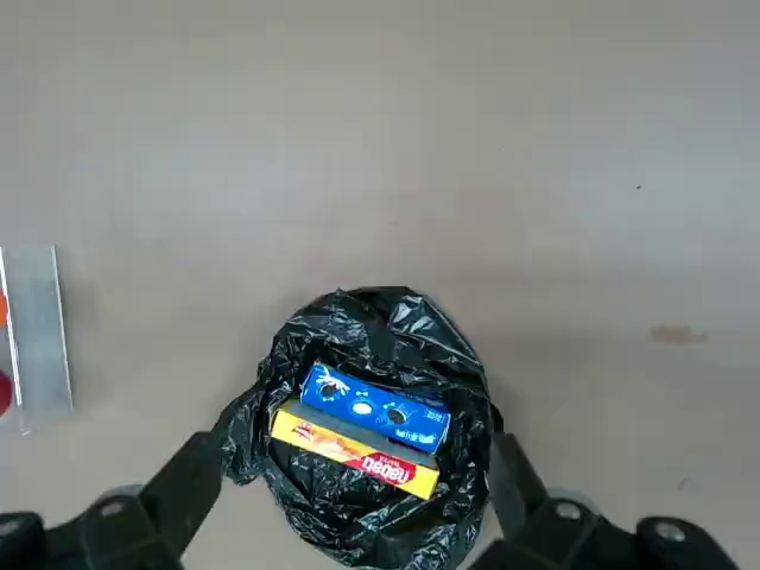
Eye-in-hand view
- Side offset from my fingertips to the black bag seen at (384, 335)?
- Right by 0.5 cm.
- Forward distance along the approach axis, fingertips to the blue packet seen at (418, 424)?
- 37.9 cm.
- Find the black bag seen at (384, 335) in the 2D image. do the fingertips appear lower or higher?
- Lower.
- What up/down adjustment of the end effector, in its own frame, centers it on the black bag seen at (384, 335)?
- Down by 4.0 cm.
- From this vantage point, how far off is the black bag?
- 49.6 cm.
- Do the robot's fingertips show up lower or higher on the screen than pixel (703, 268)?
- Lower.
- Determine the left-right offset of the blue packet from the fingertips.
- Right by 4.5 cm.
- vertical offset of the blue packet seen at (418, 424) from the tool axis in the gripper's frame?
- Down by 15.7 cm.
